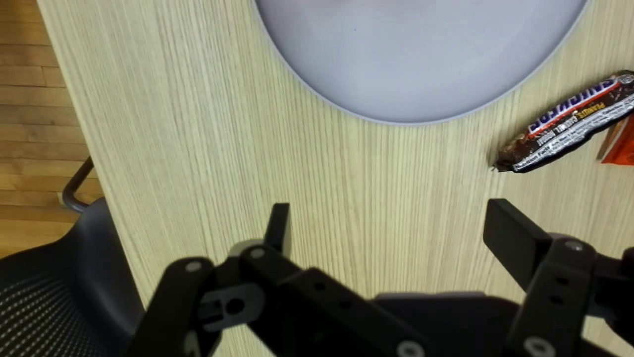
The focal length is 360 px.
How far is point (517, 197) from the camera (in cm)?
35.9
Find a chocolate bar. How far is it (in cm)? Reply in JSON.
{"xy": [584, 115], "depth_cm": 30.4}
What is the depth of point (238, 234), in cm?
39.2
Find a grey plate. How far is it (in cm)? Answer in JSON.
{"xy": [408, 61], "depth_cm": 30.9}
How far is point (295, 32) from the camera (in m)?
0.300
